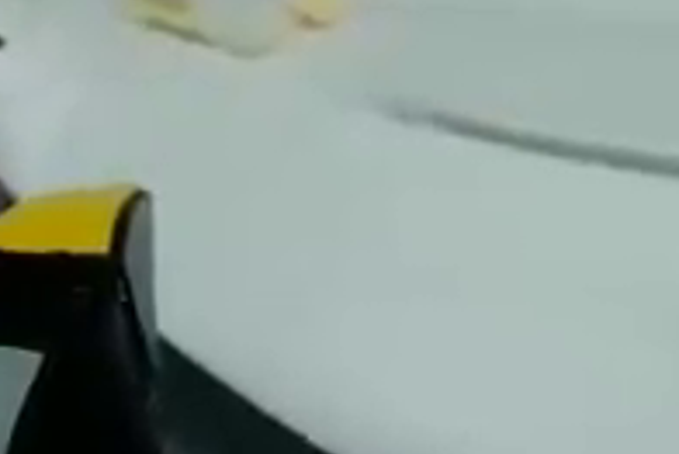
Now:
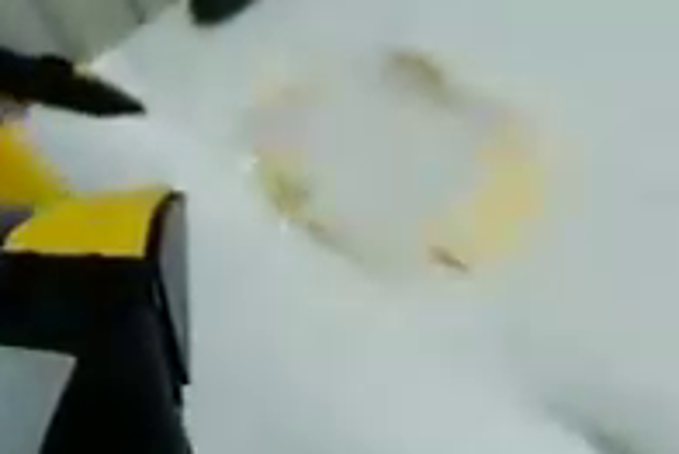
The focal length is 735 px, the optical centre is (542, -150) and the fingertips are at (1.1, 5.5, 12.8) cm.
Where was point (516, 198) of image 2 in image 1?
out of view
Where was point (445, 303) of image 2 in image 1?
[308, 56]
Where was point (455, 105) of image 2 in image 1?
out of view
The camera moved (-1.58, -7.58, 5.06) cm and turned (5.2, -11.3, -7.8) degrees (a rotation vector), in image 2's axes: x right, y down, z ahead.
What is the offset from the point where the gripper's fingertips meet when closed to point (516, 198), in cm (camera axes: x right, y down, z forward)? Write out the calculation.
Same point in image 1: out of view, so can't triangulate
Estimated depth: about 29.8 cm
Right of the camera: about -1.2 cm
Down from the camera: about 15.3 cm
Offset = (right, down, depth) - fingertips = (-1.2, 15.3, 29.8) - (1.1, 5.5, 12.8) = (-2.3, 9.8, 17.0) cm
If I closed now, would that point be between the fingertips? no
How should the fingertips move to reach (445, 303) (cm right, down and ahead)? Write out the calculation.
Same point in image 1: (308, 56)
Lens distortion: too large to triangulate
Estimated depth: about 25.2 cm
Right of the camera: about -3.9 cm
Down from the camera: about 18.1 cm
Offset = (right, down, depth) - fingertips = (-3.9, 18.1, 25.2) - (1.1, 5.5, 12.8) = (-5.0, 12.6, 12.4) cm
If I closed now, would that point be between the fingertips? no
